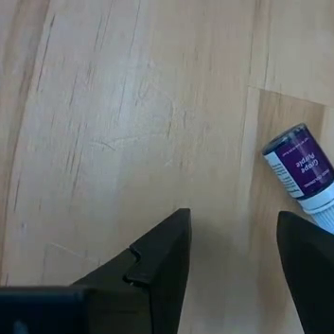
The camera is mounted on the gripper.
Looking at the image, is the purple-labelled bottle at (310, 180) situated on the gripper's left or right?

right

